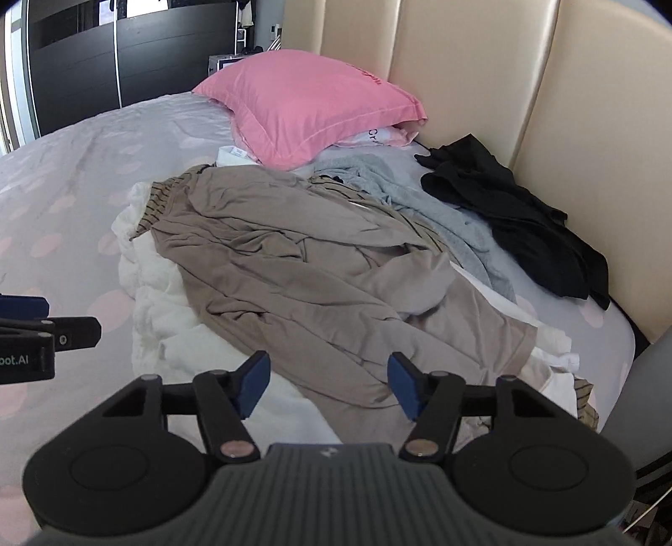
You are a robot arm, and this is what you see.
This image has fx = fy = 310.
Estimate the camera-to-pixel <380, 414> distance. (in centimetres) approx. 21.4 cm
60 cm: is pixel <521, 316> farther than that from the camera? no
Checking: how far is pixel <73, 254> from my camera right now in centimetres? approx. 37.6 cm
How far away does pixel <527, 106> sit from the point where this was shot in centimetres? approx. 47.1 cm
